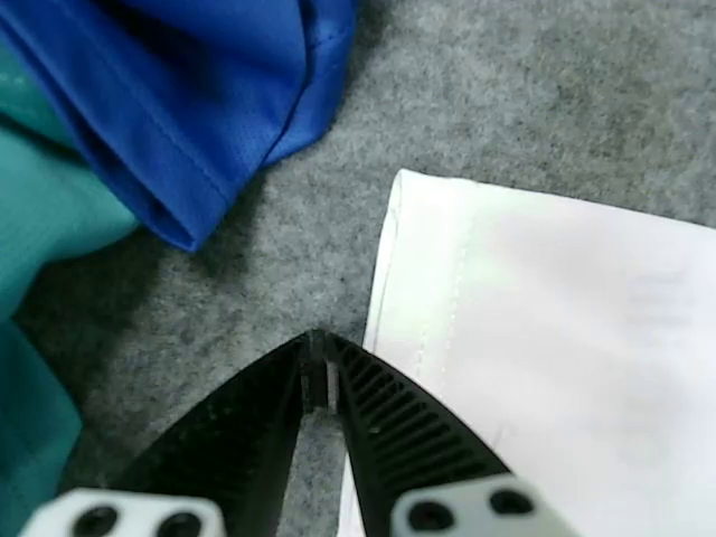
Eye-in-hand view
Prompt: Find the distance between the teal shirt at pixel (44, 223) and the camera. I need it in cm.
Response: 9.9 cm

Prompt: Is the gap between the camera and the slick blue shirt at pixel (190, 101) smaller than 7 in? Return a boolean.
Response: true

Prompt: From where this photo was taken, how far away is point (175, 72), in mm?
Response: 115 mm

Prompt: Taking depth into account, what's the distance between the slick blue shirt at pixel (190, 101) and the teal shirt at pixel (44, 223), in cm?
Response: 4.1 cm

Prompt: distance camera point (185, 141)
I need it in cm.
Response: 10.8 cm

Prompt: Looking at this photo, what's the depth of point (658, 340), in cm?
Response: 13.5 cm

